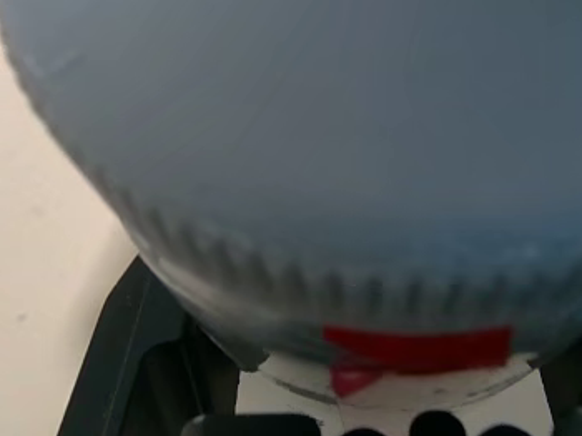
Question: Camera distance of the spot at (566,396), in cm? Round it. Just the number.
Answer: 9

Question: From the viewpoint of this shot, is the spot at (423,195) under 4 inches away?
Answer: Yes.

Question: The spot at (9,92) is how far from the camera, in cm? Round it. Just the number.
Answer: 27

